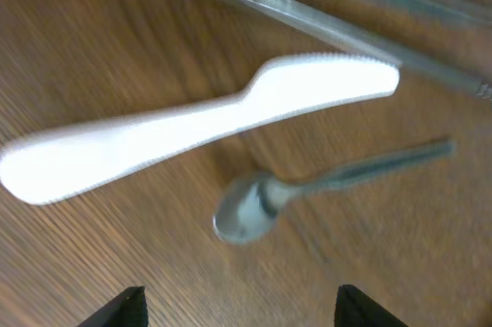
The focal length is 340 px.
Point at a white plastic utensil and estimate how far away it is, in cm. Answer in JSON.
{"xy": [66, 159], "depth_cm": 12.7}
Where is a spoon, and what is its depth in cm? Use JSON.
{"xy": [259, 195], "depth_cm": 15.3}
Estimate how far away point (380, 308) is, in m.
0.077
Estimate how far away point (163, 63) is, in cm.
13.5
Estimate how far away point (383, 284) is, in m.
0.180
